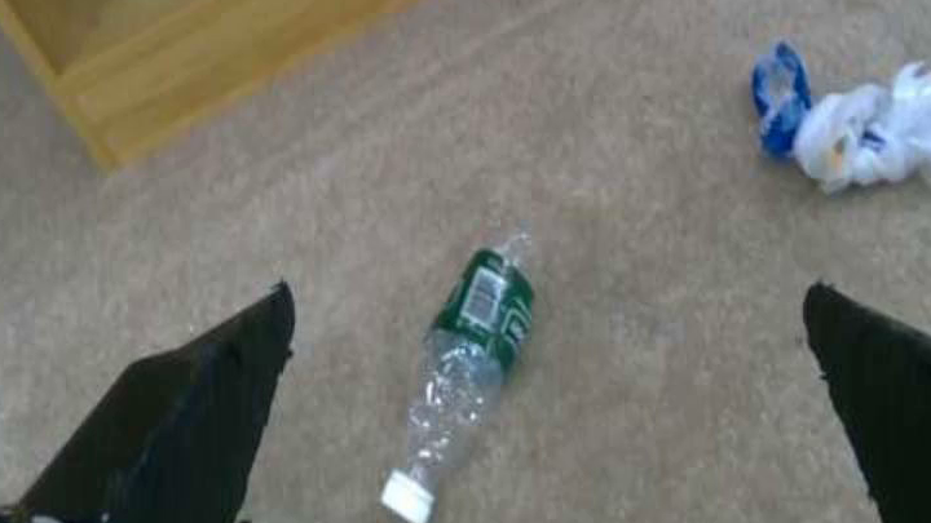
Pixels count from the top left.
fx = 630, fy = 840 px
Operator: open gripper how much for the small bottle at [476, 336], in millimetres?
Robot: 50 mm
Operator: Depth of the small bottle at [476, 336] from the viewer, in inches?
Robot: 15.6 in
